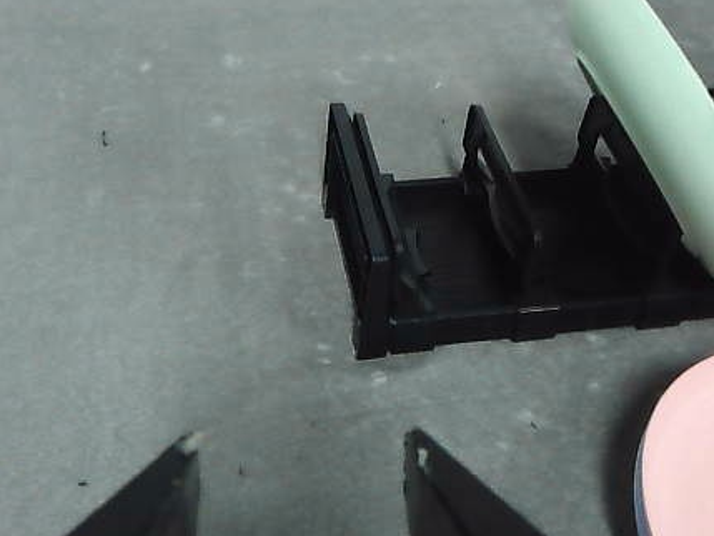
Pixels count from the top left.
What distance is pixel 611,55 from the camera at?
It's roughly 336 millimetres from the lens.
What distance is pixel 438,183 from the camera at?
It's roughly 469 millimetres from the lens.
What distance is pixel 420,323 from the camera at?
It's roughly 386 millimetres from the lens.
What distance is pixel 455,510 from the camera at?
It's roughly 95 millimetres from the lens.
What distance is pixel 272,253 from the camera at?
It's roughly 441 millimetres from the lens.
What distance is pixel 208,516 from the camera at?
It's roughly 334 millimetres from the lens.
